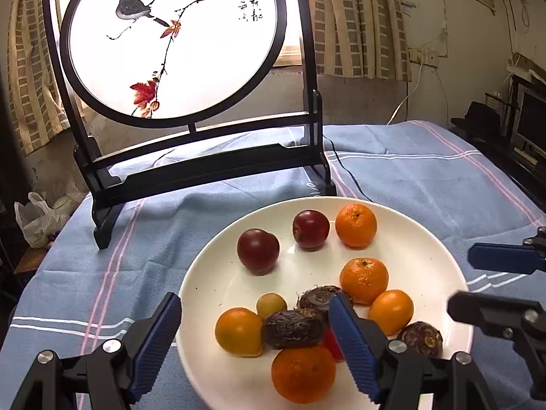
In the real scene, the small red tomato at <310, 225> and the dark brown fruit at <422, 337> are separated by 5.9 inches, point to point.
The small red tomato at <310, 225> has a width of 1.5 inches.
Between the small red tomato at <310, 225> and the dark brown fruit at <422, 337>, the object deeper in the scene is the small red tomato.
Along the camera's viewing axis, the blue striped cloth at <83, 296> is 9.6 inches out.
